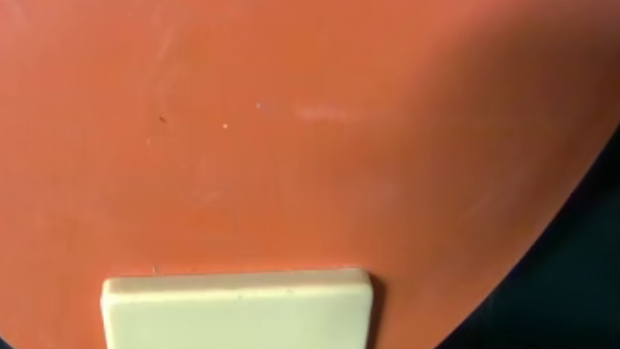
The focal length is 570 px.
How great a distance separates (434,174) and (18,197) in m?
0.048

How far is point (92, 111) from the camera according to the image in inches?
2.28

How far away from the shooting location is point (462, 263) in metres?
0.074

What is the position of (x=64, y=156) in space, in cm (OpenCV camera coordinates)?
(-2.7, -0.2, 6.0)

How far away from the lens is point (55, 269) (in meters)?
0.066

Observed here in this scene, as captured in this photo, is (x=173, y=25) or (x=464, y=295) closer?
(x=173, y=25)

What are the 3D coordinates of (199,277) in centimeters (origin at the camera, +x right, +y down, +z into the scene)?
(-1.4, 1.3, 6.8)

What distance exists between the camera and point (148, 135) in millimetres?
60

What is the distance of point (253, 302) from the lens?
0.068m

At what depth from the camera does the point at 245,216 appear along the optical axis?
66 mm

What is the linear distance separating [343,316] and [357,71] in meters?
0.030

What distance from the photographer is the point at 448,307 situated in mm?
78

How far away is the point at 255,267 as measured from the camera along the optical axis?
7.0 cm

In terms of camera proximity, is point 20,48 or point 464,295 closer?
point 20,48

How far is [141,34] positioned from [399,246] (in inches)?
1.54

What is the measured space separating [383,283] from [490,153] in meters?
0.020

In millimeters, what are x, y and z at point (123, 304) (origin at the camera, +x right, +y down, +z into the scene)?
(-22, 16, 65)

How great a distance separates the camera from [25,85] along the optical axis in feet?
0.182
